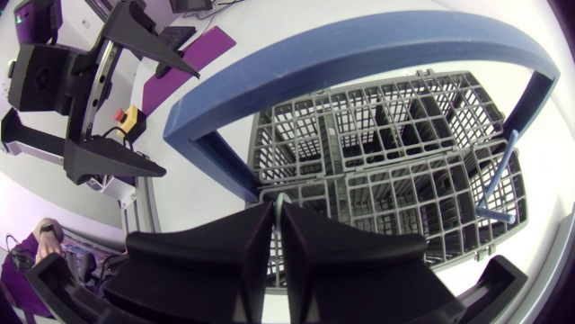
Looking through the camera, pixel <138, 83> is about 67 centimetres away.
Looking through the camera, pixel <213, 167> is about 9 centimetres away.
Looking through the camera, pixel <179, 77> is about 51 centimetres away.
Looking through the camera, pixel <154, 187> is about 36 centimetres away.
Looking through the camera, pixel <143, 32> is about 9 centimetres away.
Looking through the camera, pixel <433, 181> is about 10 centimetres away.
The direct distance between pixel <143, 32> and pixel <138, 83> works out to 78 centimetres.
